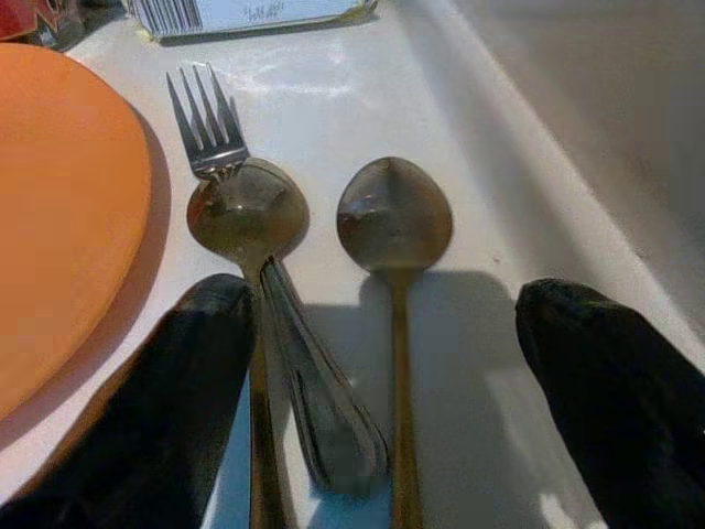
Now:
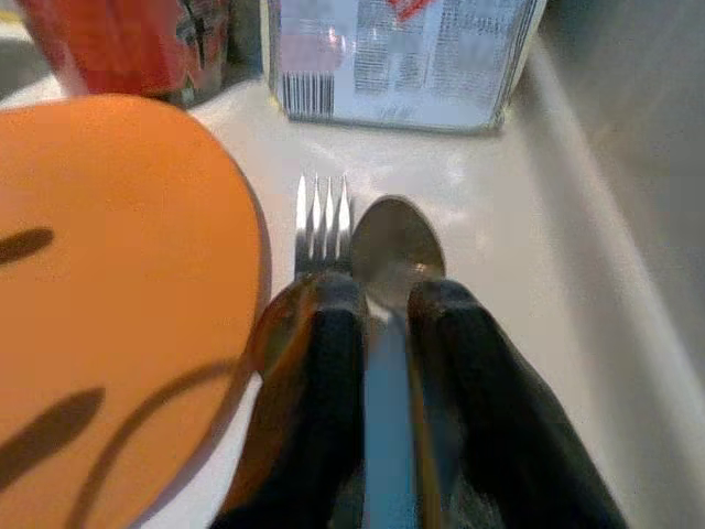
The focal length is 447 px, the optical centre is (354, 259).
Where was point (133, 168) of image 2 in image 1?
[0, 110]
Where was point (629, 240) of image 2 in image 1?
[487, 52]
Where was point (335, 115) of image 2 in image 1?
[205, 27]
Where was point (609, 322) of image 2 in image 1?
[484, 128]
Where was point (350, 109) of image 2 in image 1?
[218, 17]
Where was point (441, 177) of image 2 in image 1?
[322, 62]
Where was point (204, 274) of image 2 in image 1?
[95, 181]
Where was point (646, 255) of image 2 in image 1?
[502, 58]
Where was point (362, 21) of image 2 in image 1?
out of view
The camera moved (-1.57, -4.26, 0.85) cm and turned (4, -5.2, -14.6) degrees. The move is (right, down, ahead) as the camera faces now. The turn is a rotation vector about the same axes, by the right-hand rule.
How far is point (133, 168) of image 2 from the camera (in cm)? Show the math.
In image 1: (0, 110)
Lens distortion: small
With the camera's turn undone = (0, 110) rotated by (-4, 5.2, 14.6) degrees = (109, 79)
Shift in y = 79 - 168 = -89 px
Pixels from centre = 79 - 259 = -180 px
Depth = (focal length · move down - pixels from centre · move ahead) / shift = (447 · (-4.26) - (-180) · 0.85) / (-89) = (-1904.22 - (-153)) / (-89) = -1751.22 / (-89) = 19.7 cm
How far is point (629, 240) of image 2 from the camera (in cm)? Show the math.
In image 1: (487, 52)
Lens distortion: small
With the camera's turn undone = (487, 52) rotated by (-4, 5.2, 14.6) degrees = (573, 127)
Shift in y = 127 - 240 = -113 px
Pixels from centre = 127 - 259 = -132 px
Depth = (focal length · move down - pixels from centre · move ahead) / shift = (447 · (-4.26) - (-132) · 0.85) / (-113) = (-1904.22 - (-112.2)) / (-113) = -1792.02 / (-113) = 15.9 cm
